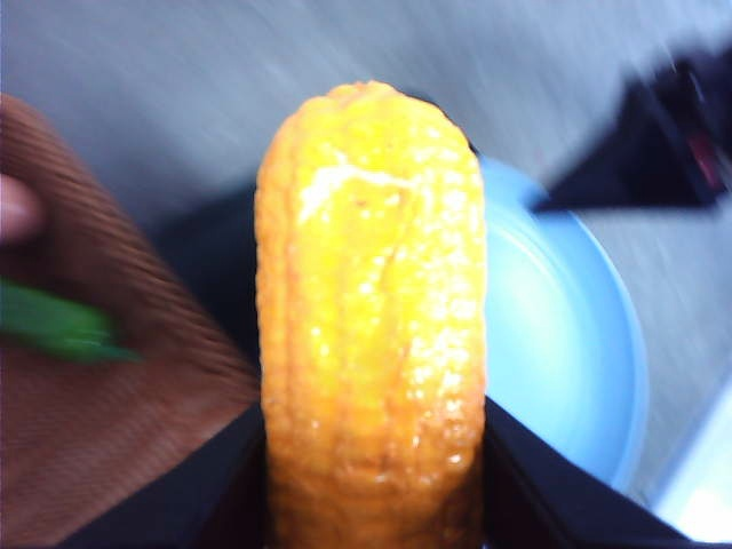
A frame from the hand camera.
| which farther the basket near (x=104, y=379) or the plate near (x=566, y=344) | The plate. |
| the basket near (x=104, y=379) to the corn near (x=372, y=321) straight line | 271 mm. |
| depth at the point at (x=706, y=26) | 684 mm. |
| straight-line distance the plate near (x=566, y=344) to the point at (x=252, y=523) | 332 mm. |
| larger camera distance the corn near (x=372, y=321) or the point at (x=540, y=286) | The point at (x=540, y=286). |
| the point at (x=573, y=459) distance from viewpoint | 363 mm. |
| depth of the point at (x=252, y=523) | 98 mm. |
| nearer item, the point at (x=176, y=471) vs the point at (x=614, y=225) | The point at (x=176, y=471). |
